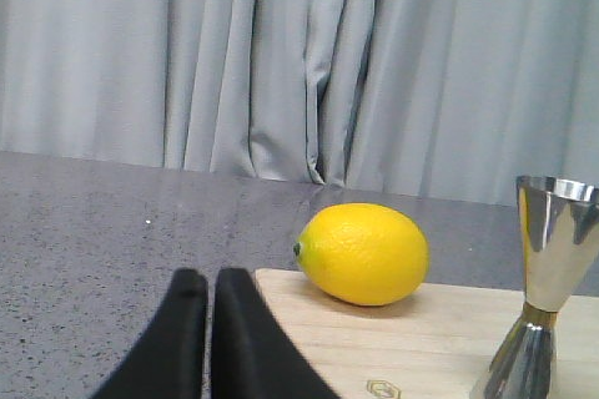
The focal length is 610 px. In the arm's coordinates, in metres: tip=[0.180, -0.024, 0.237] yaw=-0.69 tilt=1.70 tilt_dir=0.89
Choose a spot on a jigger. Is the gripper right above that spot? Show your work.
Jigger: pixel (565, 218)
Going straight down, the gripper lands: below the picture
Offset right in the picture ≈ 0.165 m
Offset up in the picture ≈ 0.152 m
Picture right, in the arm's axes = (cos(yaw), sin(yaw)) = (cos(-0.69), sin(-0.69)) = (0.771, -0.637)
Picture up, in the arm's axes = (-sin(yaw), cos(yaw)) = (0.637, 0.771)
Move = offset right × picture right + offset up × picture up = 0.165 × (0.771, -0.637) + 0.152 × (0.637, 0.771) = (0.224, 0.012) m
Goal = tip + move = (0.180, -0.024) + (0.224, 0.012) = (0.404, -0.012) m
Length of the move = √(0.224² + 0.012²) = 0.224 m
Lined up (within 0.02 m)? 0.224 ≥ 0.02, so no
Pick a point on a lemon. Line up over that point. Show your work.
Lemon: pixel (363, 252)
Going straight down, the gripper lands: below the picture
Offset right in the picture ≈ 0.110 m
Offset up in the picture ≈ 0.242 m
Picture right, in the arm's axes = (cos(yaw), sin(yaw)) = (cos(-0.69), sin(-0.69)) = (0.771, -0.637)
Picture up, in the arm's axes = (-sin(yaw), cos(yaw)) = (0.637, 0.771)
Move = offset right × picture right + offset up × picture up = 0.110 × (0.771, -0.637) + 0.242 × (0.637, 0.771) = (0.239, 0.117) m
Goal = tip + move = (0.180, -0.024) + (0.239, 0.117) = (0.419, 0.093) m
Length of the move = √(0.239² + 0.117²) = 0.266 m
Lined up before moving (within 0.02 m)? 0.266 ≥ 0.02, so no
